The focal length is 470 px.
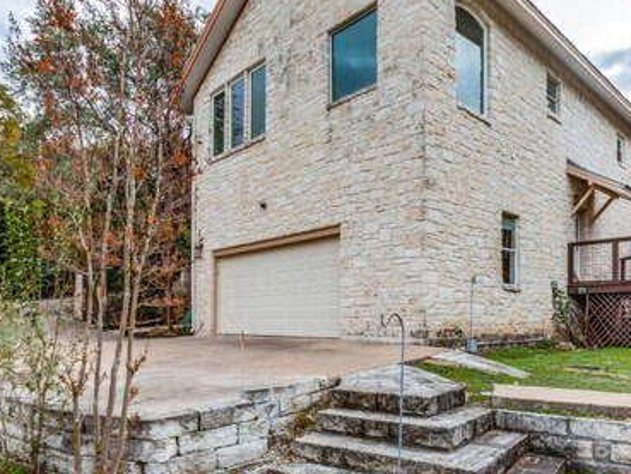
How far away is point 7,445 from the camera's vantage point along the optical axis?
134 inches

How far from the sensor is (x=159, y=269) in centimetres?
256

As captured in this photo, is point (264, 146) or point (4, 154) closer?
point (264, 146)

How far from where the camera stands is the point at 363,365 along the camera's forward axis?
4.71 metres

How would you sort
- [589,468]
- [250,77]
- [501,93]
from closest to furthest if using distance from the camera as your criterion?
[589,468] < [501,93] < [250,77]

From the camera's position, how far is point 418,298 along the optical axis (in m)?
6.57

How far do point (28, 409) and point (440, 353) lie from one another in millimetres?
4372

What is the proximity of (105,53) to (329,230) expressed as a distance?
565cm

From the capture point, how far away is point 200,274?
1107cm

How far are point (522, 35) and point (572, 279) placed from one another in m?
4.87

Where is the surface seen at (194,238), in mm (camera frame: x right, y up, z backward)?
(-2893, -117, -11529)

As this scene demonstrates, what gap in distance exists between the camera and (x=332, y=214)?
7.88m

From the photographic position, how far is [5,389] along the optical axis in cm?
358

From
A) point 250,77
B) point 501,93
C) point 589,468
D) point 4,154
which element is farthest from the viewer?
point 4,154

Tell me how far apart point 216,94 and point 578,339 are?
31.4 feet

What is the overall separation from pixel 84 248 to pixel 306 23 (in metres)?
7.75

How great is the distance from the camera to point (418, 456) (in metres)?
2.86

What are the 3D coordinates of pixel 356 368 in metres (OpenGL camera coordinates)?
(0.41, -1.31, -4.50)

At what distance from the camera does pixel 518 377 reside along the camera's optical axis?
4.94 m

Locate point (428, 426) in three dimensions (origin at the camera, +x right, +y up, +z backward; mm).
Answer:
(761, -1284, -3013)

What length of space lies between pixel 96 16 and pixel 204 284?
8570mm

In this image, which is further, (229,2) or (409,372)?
(229,2)

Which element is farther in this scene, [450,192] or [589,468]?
[450,192]
